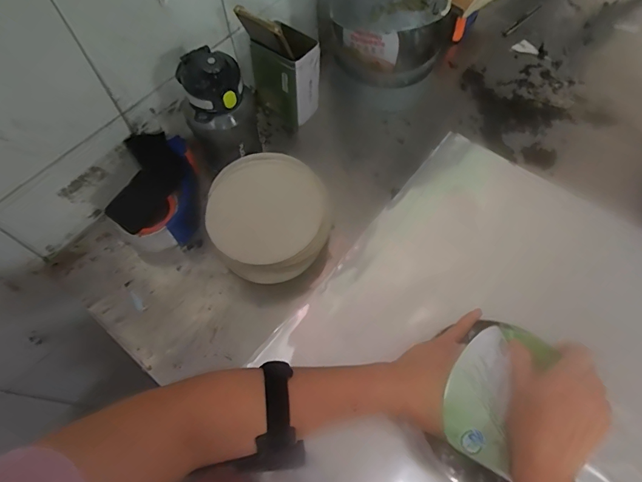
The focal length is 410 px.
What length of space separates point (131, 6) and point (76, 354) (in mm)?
580

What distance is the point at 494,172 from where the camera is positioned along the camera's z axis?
621 mm

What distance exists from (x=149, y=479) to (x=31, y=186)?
398mm

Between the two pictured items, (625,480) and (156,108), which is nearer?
(625,480)

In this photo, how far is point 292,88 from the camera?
0.619 m

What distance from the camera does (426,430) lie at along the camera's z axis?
15.48 inches

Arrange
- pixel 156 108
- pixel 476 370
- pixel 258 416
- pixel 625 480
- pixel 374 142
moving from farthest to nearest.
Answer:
pixel 374 142 > pixel 156 108 > pixel 625 480 > pixel 476 370 > pixel 258 416

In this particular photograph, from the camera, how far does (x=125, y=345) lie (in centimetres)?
51.6

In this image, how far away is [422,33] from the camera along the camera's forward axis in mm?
624

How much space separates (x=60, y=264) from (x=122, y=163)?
0.530 feet

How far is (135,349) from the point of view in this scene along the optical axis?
516 mm

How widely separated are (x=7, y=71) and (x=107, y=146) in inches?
5.18

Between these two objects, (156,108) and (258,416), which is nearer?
(258,416)

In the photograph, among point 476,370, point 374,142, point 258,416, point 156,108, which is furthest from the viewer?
point 374,142

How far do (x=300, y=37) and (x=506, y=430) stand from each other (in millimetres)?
578

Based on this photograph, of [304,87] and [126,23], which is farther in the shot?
[304,87]

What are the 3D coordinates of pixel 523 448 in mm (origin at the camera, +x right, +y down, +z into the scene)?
(182, 187, 367)

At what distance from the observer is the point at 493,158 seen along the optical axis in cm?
62.6

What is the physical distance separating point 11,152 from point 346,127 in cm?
47.8

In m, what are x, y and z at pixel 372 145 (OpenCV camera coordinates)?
(0.086, -0.160, 0.685)

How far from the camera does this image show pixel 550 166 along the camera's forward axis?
0.644 meters

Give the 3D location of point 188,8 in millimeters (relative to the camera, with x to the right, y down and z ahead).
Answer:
(-172, -303, 531)

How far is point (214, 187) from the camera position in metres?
0.543
